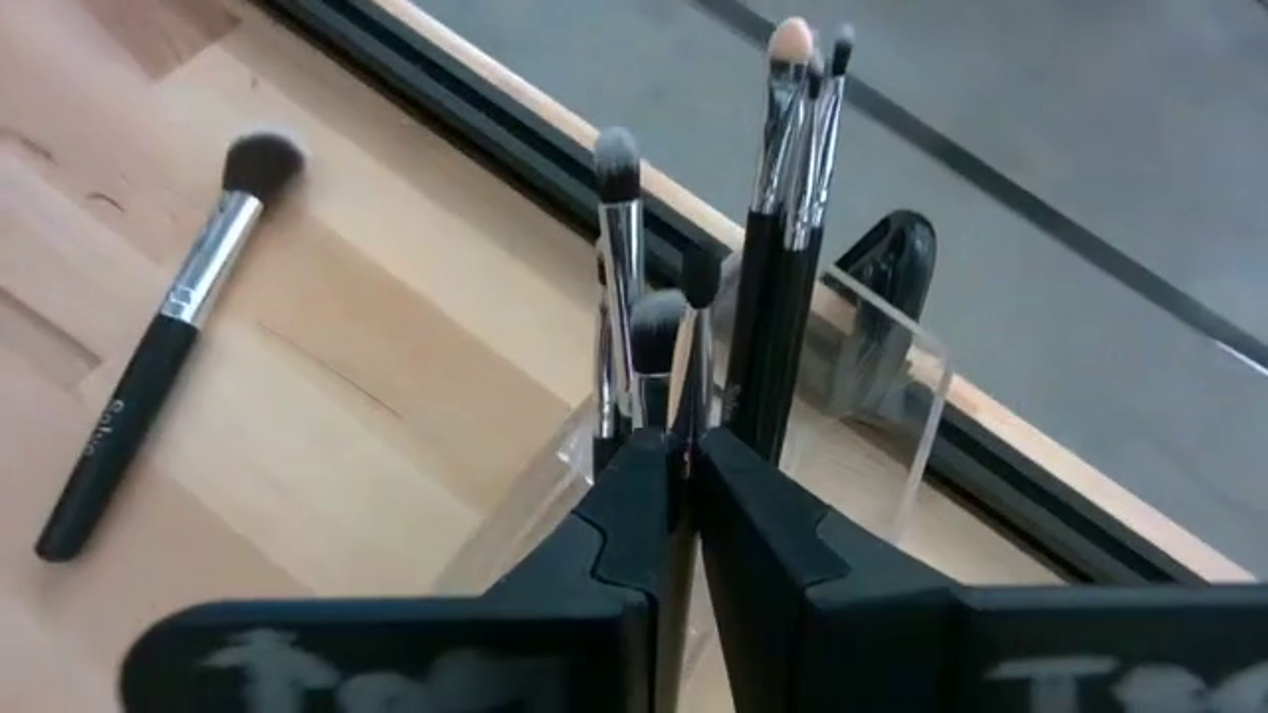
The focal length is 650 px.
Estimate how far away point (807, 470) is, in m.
0.21
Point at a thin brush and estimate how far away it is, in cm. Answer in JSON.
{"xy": [619, 179], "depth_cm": 10.0}
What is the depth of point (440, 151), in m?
0.23
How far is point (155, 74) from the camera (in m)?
0.23
